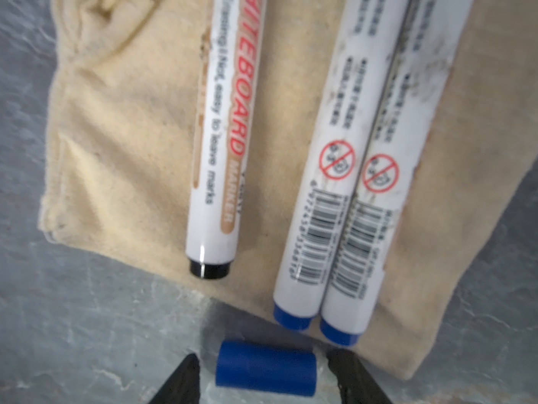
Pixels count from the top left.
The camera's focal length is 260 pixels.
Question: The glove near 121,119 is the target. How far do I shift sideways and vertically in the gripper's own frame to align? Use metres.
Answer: left by 0.043 m / up by 0.079 m

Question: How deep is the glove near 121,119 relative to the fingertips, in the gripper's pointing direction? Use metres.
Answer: 0.019 m

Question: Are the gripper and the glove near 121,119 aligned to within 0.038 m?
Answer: no

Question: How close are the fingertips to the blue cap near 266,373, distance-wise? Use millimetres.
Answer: 7 mm

